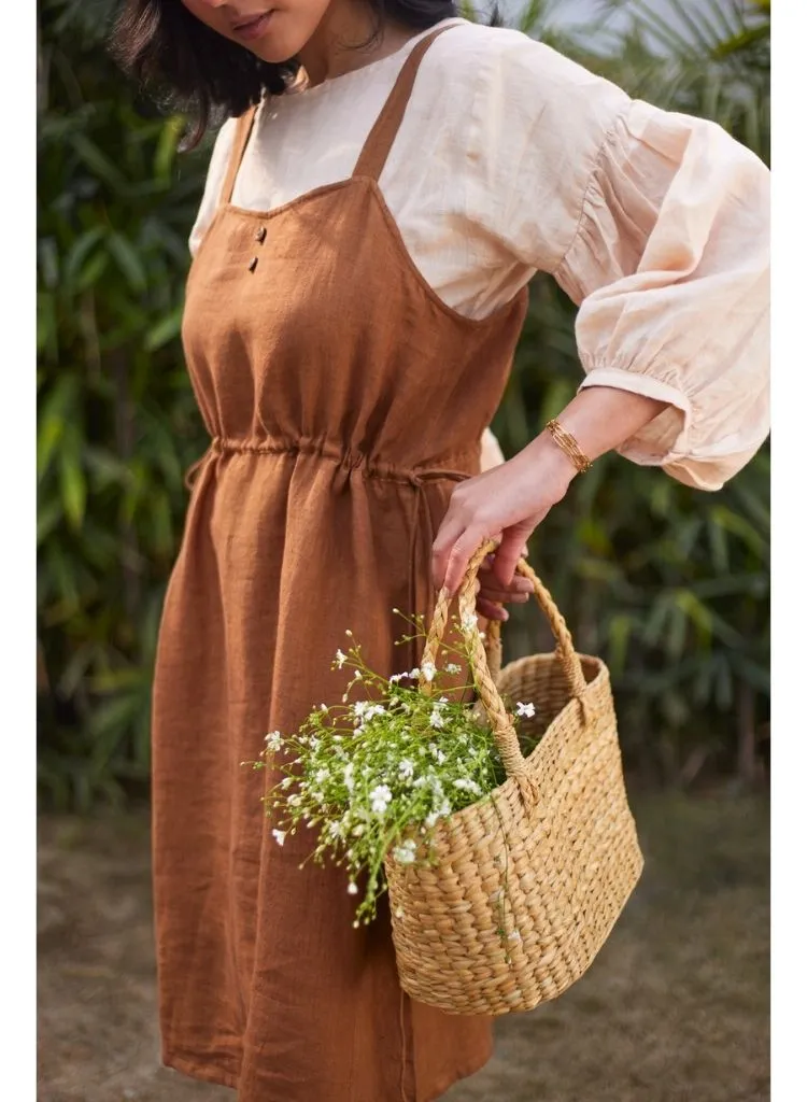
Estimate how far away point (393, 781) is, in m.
0.774
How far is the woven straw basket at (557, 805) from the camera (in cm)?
80.9
